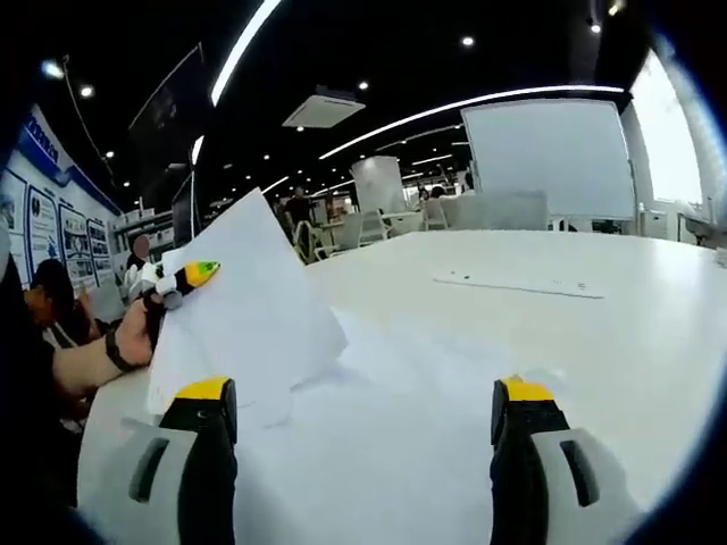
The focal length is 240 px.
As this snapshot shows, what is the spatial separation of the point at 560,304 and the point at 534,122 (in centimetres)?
107.0

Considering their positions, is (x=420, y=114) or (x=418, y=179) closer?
(x=420, y=114)

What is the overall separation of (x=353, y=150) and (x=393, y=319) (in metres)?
5.350

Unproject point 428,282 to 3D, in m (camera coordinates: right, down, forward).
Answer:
(0.111, 0.011, 0.400)

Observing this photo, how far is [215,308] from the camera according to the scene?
0.243 meters

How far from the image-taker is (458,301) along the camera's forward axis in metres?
0.304

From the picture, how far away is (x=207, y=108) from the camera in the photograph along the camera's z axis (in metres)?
0.467

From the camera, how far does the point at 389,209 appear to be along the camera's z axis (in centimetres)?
533.2

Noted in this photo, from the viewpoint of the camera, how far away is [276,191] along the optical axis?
4.963m

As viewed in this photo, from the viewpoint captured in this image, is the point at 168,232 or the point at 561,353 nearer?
the point at 561,353

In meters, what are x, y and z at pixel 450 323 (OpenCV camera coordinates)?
(0.097, 0.053, 0.252)

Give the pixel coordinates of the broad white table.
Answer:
(613,330)

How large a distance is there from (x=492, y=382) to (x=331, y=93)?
345.9 centimetres

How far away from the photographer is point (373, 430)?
5.20 inches

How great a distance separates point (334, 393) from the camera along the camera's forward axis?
176 millimetres

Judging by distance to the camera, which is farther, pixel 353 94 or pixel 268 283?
pixel 353 94

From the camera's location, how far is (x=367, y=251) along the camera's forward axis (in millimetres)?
822

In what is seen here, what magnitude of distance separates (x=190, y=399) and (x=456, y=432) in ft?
0.476
